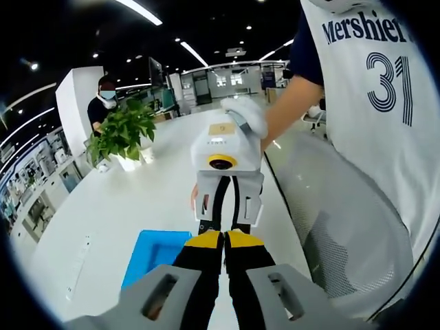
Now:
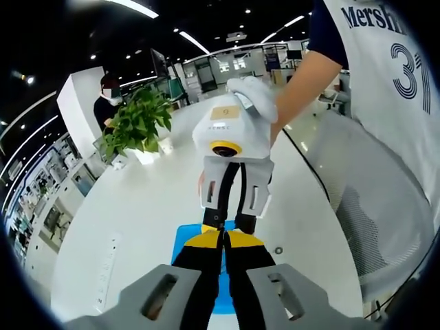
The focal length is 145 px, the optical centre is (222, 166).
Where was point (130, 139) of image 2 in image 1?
[114, 145]
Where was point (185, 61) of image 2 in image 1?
[183, 72]
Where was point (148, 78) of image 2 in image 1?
[144, 84]
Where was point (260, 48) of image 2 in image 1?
[258, 65]
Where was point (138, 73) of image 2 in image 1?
[136, 78]
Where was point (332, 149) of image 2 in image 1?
[303, 171]
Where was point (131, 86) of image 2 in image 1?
[128, 90]
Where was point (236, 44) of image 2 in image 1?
[234, 59]
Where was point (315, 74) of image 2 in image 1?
moved
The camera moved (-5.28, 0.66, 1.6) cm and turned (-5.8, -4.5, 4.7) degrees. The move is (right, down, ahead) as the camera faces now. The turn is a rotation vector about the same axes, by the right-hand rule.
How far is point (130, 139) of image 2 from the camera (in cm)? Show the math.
Match in image 1: (114, 145)
Lens distortion: too large to triangulate
Depth ≈ 48.9 cm
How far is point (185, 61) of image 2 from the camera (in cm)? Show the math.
Match in image 1: (183, 72)
Lens distortion: too large to triangulate
Depth ≈ 461.7 cm
